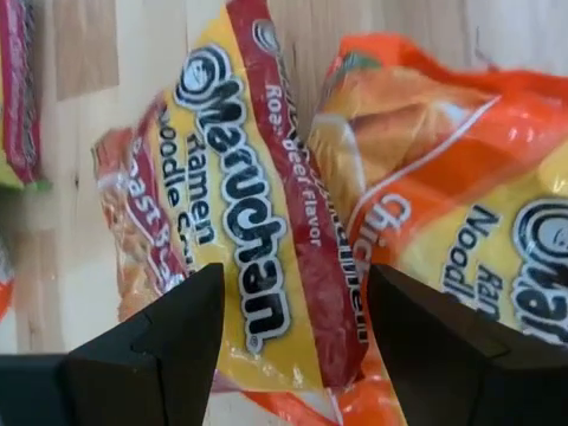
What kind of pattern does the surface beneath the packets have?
It has a pale wood-grain pattern.
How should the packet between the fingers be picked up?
Gently, so the contents aren't crushed.
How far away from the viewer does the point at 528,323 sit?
Approx. 4.1 in
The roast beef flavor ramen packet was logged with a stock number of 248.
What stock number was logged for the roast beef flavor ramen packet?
Its logged stock number is 248.
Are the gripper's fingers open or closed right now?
They are open.
